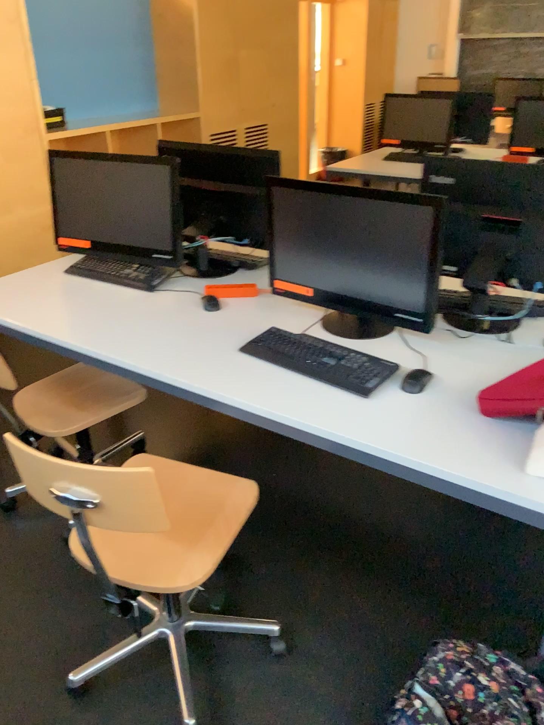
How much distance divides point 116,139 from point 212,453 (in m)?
2.63

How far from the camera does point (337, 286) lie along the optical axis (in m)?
1.85

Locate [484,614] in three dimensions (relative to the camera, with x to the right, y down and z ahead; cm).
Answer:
(64, 78, 181)

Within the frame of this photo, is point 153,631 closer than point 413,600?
Yes

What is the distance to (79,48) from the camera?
436 cm

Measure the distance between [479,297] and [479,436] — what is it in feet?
2.26

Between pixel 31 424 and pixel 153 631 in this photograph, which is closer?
pixel 153 631

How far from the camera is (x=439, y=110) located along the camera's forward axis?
4508 mm

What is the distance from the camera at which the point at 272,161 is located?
2.33 metres

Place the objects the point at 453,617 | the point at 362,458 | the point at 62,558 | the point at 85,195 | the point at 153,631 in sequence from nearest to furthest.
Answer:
the point at 362,458, the point at 153,631, the point at 453,617, the point at 62,558, the point at 85,195

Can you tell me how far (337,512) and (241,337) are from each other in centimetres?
79

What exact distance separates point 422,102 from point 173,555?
4143 millimetres

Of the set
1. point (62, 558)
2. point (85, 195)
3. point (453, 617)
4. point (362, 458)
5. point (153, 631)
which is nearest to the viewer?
point (362, 458)

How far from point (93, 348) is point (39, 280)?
71 centimetres

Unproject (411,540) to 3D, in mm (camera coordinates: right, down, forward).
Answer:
(485, 645, 2084)

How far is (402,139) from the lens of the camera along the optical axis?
4.68 m

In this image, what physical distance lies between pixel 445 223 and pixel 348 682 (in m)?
1.41

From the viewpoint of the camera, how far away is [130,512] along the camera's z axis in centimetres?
121

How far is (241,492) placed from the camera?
1.57 meters

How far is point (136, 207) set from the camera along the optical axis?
2.24 metres

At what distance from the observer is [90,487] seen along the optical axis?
3.86 feet

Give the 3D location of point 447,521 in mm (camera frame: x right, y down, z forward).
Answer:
(636, 599, 2164)

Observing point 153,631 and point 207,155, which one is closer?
point 153,631
